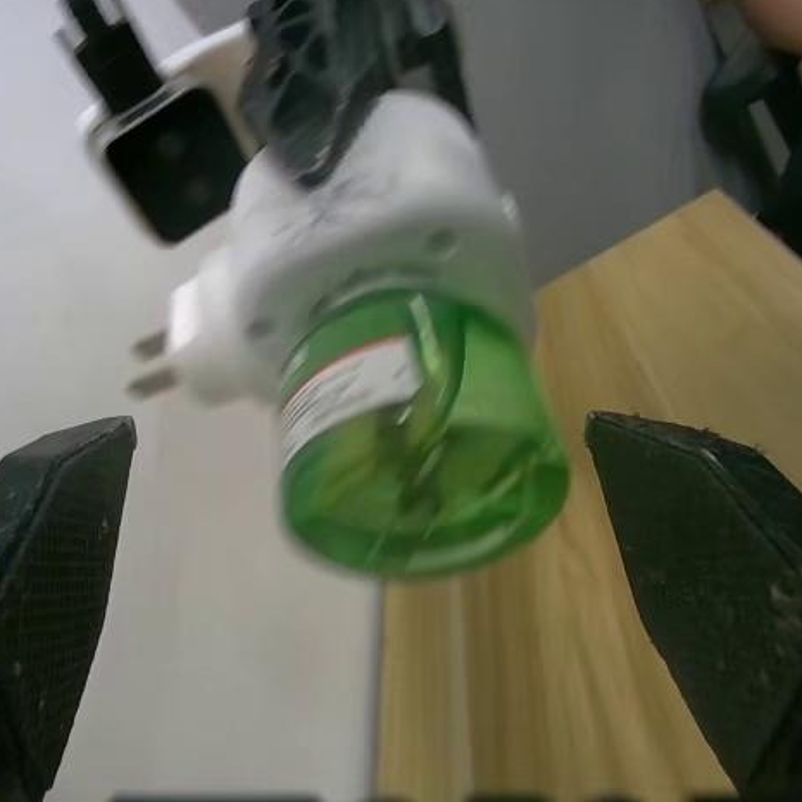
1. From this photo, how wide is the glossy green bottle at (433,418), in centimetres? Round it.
approximately 4 centimetres
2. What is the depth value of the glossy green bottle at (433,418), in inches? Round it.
approximately 4 inches
